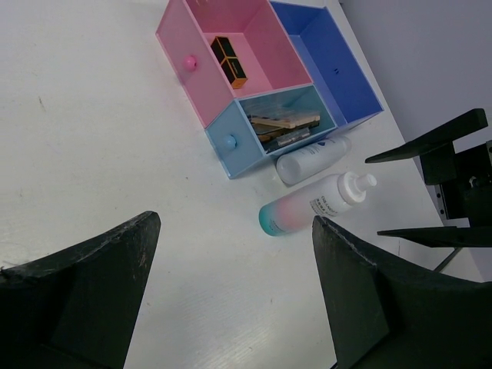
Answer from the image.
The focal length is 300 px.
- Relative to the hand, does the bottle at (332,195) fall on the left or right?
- right
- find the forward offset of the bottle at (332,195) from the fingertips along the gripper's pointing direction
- approximately 106 mm
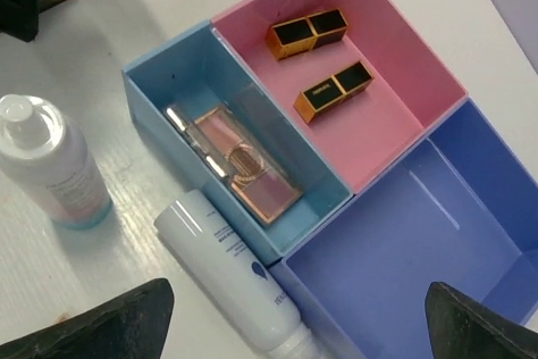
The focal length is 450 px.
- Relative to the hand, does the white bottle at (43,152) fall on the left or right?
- left
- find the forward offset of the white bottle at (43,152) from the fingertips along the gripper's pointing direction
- approximately 86 mm
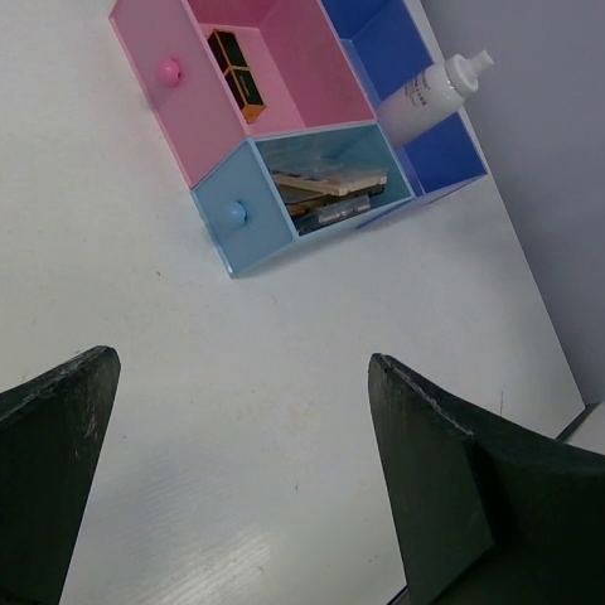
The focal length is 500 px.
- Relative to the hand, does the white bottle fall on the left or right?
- right
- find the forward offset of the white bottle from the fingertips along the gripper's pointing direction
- approximately 315 mm
